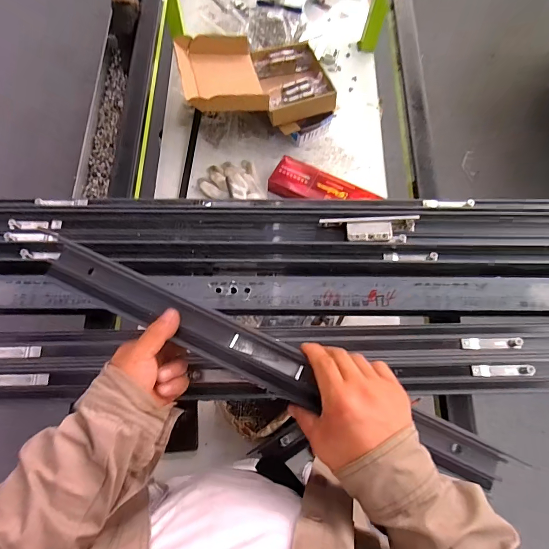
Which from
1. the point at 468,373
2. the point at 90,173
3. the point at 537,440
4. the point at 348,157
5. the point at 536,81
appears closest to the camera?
the point at 468,373

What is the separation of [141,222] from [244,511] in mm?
444

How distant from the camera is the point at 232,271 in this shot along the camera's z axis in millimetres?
582

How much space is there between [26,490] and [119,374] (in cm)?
11.6

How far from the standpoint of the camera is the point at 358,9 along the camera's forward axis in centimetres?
115.8

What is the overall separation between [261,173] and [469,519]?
0.824 metres

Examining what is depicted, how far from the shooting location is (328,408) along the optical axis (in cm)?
32.9

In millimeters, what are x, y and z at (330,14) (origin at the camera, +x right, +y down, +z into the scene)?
(168, -787, 1150)

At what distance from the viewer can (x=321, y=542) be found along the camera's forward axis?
0.939ft

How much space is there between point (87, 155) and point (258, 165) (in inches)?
15.99

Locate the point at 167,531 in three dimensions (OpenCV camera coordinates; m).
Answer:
(-0.092, 0.221, 0.297)

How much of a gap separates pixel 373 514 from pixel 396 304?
300 mm

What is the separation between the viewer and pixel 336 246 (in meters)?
0.587

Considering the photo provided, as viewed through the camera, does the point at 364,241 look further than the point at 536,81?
No

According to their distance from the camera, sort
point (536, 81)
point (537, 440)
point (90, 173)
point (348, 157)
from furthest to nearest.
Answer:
point (536, 81)
point (537, 440)
point (348, 157)
point (90, 173)

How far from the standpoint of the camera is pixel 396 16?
811 millimetres

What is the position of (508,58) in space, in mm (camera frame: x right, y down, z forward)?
(1128, -1040, 1860)

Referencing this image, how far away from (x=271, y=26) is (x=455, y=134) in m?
1.040

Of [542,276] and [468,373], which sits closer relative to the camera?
[468,373]

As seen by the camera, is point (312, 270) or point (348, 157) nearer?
point (312, 270)

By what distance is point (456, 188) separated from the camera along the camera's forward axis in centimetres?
171.6

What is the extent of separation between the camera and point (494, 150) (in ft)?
5.427

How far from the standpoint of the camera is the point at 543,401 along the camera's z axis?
5.017 feet
